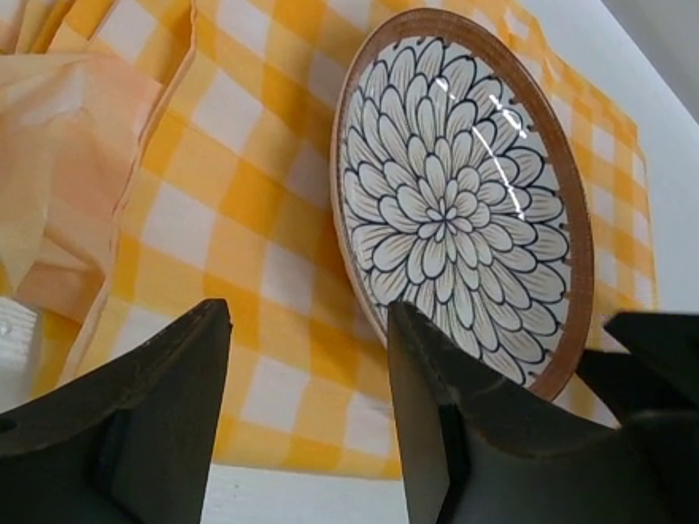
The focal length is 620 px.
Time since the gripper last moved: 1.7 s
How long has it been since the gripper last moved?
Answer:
1.7 s
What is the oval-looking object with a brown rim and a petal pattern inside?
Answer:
It is a decorated dish, like a plate or shallow bowl.
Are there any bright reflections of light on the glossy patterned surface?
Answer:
Yes, there are bright white streaks of glare on it.
Identify the one closer to the camera: the cloth at pixel (226, 207) or the crumpled pale orange napkin at pixel (35, 175). Reply in plain English.
Answer:
The crumpled pale orange napkin sits closer.
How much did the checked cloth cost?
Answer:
Can't tell from the photo.
